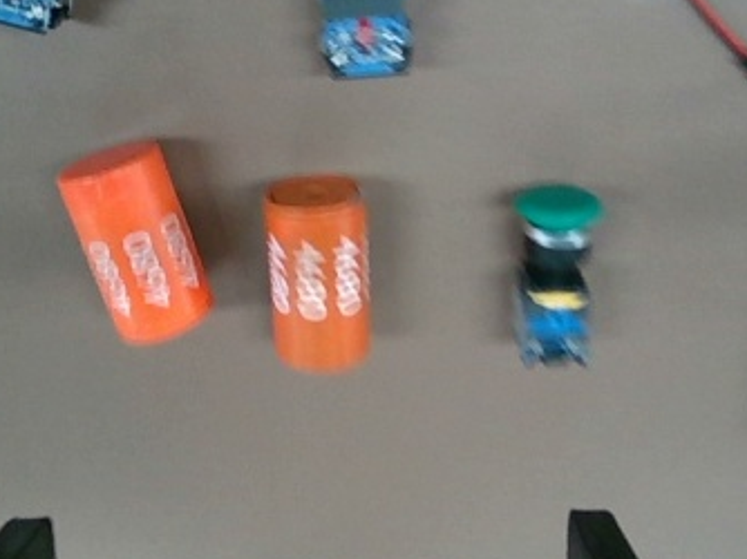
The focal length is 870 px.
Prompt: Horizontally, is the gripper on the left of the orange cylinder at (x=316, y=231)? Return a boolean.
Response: false

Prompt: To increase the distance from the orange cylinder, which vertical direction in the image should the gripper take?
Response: down

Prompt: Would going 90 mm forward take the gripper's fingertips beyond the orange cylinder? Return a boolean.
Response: false

